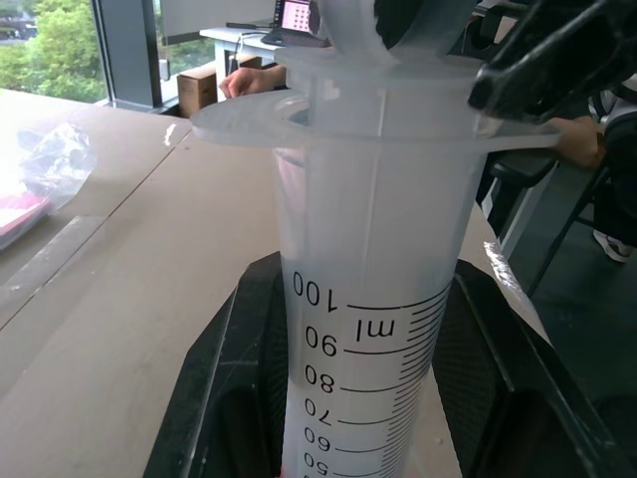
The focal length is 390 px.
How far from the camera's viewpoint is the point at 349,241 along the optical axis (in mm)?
61

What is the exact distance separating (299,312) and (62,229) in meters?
0.33

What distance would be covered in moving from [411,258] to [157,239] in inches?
12.21

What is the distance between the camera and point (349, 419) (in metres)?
0.08

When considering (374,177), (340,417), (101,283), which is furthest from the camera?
(101,283)

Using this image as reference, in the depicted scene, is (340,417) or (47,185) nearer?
(340,417)

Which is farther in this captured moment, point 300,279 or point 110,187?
point 110,187

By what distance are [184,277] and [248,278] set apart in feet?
0.79

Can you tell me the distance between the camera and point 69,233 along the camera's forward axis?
1.069ft

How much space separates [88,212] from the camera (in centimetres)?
35.1

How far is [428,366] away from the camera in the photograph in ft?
0.27

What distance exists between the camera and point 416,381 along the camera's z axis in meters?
0.08

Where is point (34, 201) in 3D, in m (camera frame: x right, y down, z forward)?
(-0.235, -0.033, 0.322)

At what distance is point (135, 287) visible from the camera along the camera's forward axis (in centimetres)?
28.6

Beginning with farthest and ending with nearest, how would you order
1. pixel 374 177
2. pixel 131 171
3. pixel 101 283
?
1. pixel 131 171
2. pixel 101 283
3. pixel 374 177

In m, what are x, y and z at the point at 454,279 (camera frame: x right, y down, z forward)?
(0.026, 0.007, 0.076)

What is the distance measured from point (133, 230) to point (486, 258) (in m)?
0.31

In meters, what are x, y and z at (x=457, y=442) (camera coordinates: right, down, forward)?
(0.026, 0.038, 0.074)

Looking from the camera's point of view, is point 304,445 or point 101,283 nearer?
point 304,445

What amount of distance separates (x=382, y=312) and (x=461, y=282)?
0.060 ft

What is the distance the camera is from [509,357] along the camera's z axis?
0.06m

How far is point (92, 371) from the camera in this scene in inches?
8.93
